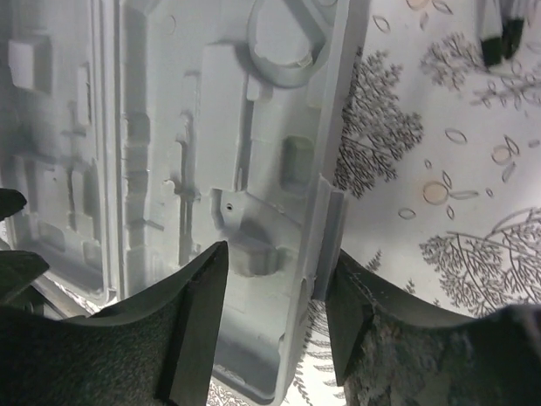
### Estimate how far from the lens pixel (482, 226) is.
About 5.0 inches from the camera.

### Judging by depth only, is pixel (373, 228) nearer to the viewer than pixel (504, 220)? (Y/N)
N

### How far into the scene is pixel (319, 167), counting from the camera?
Approximately 5.0 inches.

### Is it more than 10 inches from the camera to pixel (340, 206)? (Y/N)
N

### Check: pixel (271, 331) nearer than 4 inches to camera? (Y/N)
N

### Distance of pixel (365, 30) from the lens?
About 5.2 inches from the camera.

